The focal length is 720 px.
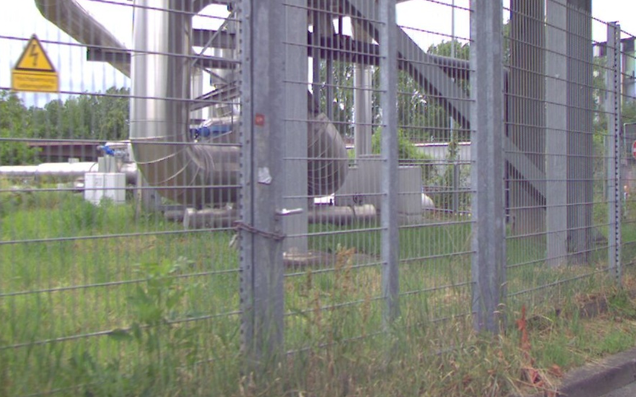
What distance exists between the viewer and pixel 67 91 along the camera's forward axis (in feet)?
9.74

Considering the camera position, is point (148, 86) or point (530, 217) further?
point (530, 217)

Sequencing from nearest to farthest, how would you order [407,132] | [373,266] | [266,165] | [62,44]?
[62,44], [266,165], [407,132], [373,266]

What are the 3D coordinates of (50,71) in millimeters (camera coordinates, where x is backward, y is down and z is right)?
(-2918, -509, -1116)

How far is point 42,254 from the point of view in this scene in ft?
29.7

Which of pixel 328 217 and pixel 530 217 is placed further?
pixel 328 217

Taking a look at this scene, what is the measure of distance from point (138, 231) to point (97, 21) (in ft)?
2.96

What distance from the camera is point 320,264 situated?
7.74 meters

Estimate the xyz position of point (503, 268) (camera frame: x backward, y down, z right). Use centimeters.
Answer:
(-757, 69, 191)

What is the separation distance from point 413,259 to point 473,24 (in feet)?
12.5

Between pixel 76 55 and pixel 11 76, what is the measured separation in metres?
0.27

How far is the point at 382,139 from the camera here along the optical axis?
432 centimetres

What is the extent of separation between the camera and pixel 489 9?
499 cm

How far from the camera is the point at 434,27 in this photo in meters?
4.55

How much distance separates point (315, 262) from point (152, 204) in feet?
19.9

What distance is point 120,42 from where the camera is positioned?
122 inches

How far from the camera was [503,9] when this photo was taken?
5.05 meters

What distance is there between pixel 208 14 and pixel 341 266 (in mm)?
4851

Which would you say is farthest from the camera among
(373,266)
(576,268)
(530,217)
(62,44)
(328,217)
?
(328,217)

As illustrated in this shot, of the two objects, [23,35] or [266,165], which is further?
[266,165]

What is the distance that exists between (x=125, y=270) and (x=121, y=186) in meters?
4.40

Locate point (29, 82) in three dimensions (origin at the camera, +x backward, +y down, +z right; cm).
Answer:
(-289, -46, -119)

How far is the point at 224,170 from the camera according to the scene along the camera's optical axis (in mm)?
11027
